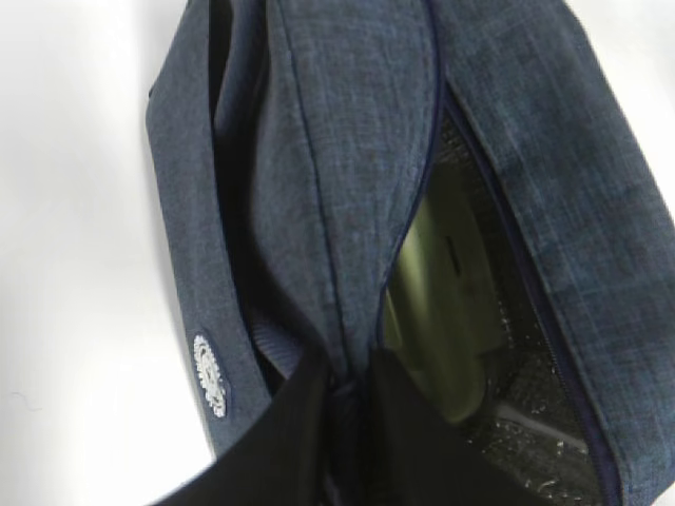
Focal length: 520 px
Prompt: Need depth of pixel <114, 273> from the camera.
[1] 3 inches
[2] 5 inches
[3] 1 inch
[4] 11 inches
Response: 4

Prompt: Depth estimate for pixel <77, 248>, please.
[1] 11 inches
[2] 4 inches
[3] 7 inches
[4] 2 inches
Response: 1

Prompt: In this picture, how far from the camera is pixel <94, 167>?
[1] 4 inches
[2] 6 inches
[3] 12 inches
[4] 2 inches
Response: 3

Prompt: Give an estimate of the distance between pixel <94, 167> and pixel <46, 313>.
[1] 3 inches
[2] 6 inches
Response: 1

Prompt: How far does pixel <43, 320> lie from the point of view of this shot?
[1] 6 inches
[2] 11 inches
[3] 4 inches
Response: 2

